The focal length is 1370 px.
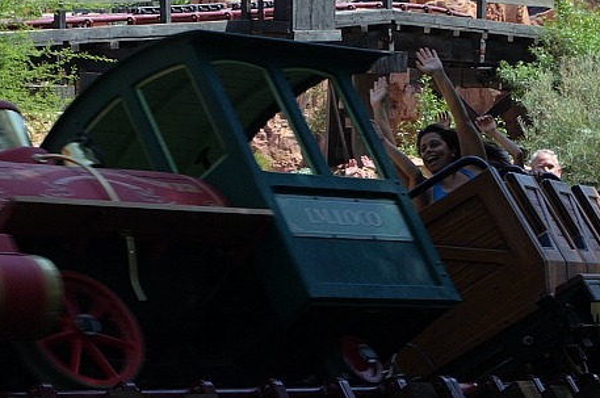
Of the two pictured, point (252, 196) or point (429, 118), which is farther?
point (429, 118)

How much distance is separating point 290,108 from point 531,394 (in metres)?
1.46

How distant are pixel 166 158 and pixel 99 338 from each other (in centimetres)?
108

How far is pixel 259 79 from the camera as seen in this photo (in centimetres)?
574

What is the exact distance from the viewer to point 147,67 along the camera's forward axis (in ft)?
18.5

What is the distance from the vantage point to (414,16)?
72.4 ft

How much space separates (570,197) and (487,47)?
58.8ft

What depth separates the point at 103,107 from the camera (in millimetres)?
5920

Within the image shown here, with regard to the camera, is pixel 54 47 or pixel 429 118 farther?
pixel 429 118

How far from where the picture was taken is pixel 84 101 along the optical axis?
596 centimetres

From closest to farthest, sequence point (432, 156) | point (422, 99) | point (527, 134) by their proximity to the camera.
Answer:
1. point (432, 156)
2. point (527, 134)
3. point (422, 99)

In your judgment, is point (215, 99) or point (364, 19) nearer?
point (215, 99)

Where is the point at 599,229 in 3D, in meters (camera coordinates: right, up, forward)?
(1.56, -0.15, 7.42)

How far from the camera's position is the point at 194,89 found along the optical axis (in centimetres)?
553

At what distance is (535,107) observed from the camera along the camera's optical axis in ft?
71.5

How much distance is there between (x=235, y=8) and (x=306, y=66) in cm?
1919

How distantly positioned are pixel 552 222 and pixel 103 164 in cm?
222

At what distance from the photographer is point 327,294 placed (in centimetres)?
509

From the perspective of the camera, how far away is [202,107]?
564cm

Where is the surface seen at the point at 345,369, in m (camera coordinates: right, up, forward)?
(0.18, -0.67, 5.49)

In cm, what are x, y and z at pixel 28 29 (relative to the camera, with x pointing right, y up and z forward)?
(-302, 189, 1502)

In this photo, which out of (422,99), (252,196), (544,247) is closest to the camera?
(252,196)

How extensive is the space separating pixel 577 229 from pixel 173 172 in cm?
238
